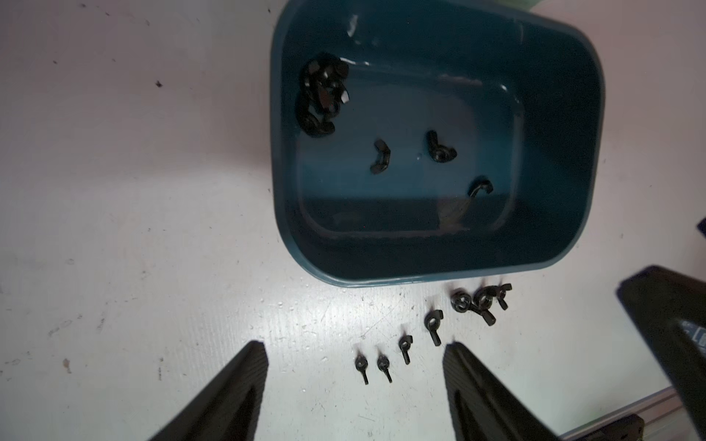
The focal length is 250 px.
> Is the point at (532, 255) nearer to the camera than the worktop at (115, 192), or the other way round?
The worktop at (115, 192)
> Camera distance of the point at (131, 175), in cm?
16.7 centimetres
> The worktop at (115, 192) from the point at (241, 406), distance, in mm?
169 millimetres
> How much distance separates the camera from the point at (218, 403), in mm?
66 millimetres
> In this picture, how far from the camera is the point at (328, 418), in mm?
233 millimetres
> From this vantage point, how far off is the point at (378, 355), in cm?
23.8 centimetres
